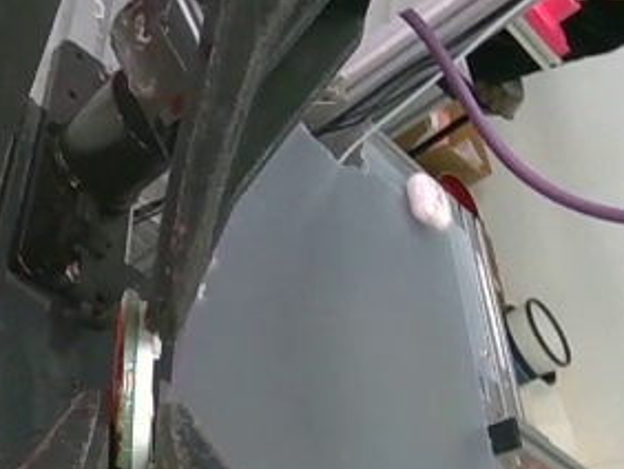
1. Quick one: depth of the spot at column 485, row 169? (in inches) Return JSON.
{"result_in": 115.0}
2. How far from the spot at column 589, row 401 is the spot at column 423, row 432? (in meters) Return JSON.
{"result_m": 1.757}
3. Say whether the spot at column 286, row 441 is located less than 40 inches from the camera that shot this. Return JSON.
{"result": true}
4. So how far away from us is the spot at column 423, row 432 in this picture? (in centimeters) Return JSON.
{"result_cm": 69.6}
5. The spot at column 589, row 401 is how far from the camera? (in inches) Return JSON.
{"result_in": 91.5}
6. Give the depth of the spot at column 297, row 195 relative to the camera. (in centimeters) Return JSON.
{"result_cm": 72.5}
